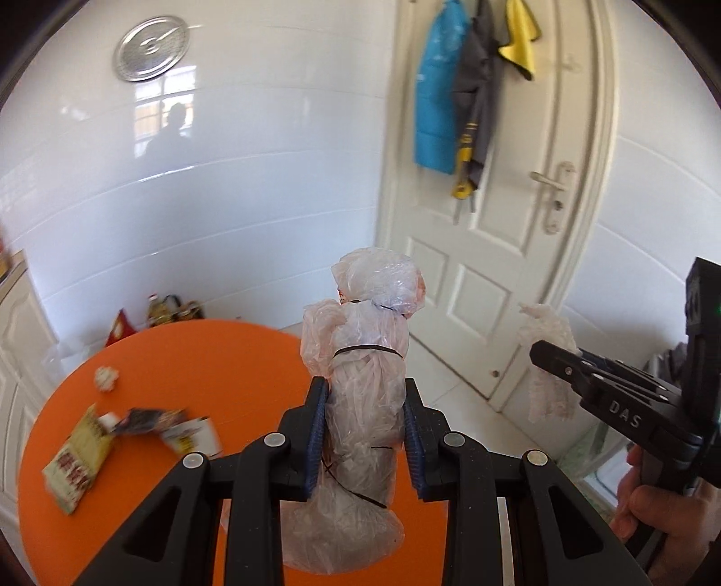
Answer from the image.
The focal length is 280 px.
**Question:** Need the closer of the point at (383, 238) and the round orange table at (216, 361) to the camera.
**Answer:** Closer: the round orange table at (216, 361)

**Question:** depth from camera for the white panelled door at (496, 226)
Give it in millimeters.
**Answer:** About 1006 millimeters.

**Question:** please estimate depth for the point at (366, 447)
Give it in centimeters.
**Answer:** 9.0 centimeters.

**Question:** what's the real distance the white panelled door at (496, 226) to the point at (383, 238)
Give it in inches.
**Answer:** Around 28.4 inches.

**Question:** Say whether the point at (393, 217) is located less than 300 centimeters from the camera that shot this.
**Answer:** yep

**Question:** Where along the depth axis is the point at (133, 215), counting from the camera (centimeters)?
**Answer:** Maybe 80.5 centimeters.

